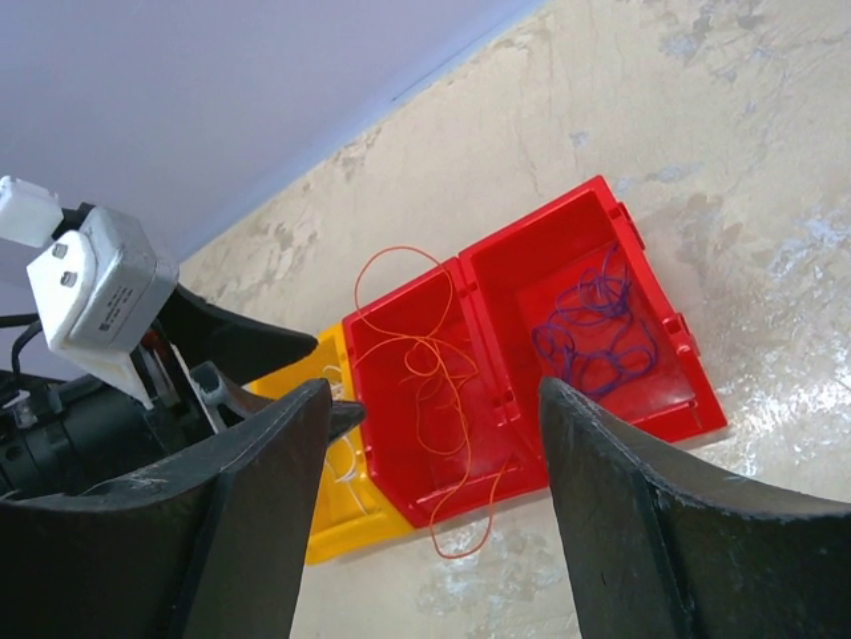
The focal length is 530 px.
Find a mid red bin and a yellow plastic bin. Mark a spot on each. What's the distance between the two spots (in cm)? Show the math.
Mid red bin: at (415, 475), depth ≈ 42.5 cm
Yellow plastic bin: at (341, 531), depth ≈ 43.4 cm
Gap across the image ≈ 8.0 cm
Depth gap = 43.4 − 42.5 = 0.9 cm
Total distance = √(gap across the image² + depth gap²) = √(8.0² + 0.9²) = 8.1 cm
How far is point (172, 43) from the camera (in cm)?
53.8
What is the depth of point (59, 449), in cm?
22.3
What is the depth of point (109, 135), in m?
0.615
